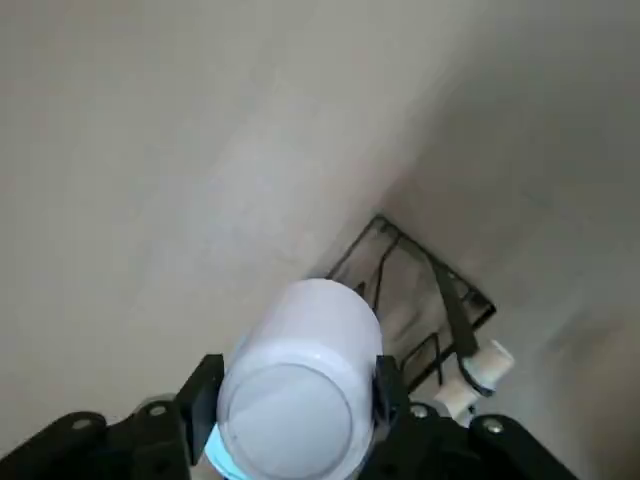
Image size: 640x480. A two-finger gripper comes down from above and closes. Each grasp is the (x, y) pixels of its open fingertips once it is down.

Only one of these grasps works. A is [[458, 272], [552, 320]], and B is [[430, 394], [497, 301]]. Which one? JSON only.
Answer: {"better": "B", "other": "misses"}

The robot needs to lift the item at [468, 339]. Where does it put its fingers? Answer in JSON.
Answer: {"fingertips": [[421, 323], [508, 373]]}

